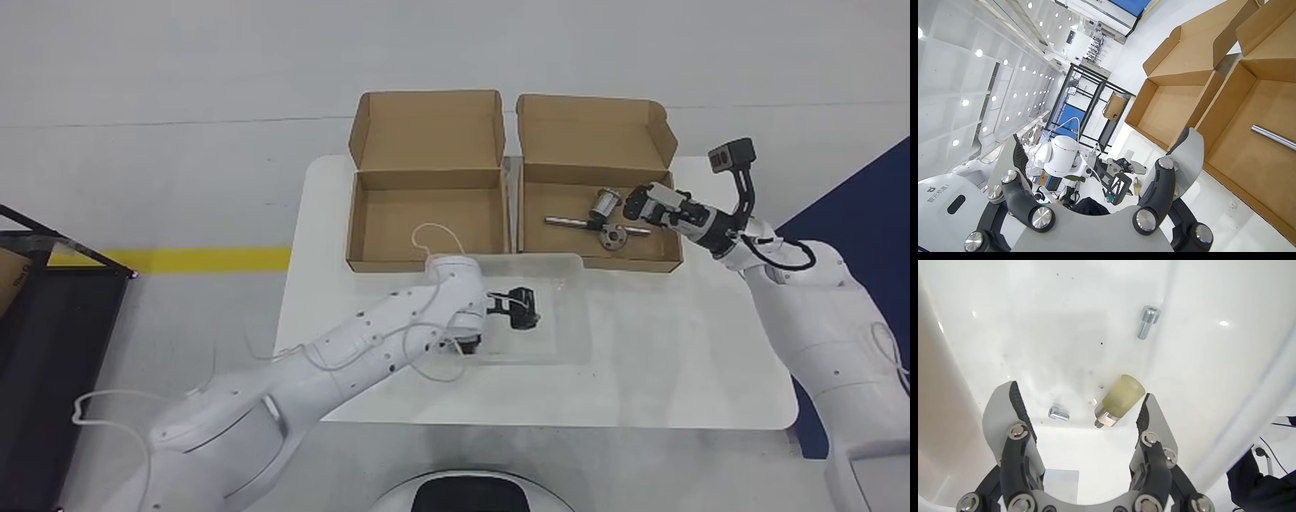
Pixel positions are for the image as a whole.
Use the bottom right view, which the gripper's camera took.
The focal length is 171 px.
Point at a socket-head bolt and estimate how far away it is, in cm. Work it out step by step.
Location: (1147, 321)
Edge pixels: (1143, 339), (1152, 307)
Apparent size = √((1152 − 1143)² + (339 − 307)²) = 33 px
Actual size ≈ 2.3 cm
Depth = focal length × actual size / apparent size = 171 × 2.3 / 33 = 11.9 cm
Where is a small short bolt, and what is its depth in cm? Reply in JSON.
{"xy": [1059, 414], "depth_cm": 18.3}
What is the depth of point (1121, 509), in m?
0.061
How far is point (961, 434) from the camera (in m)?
0.168
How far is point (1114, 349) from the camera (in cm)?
13.8
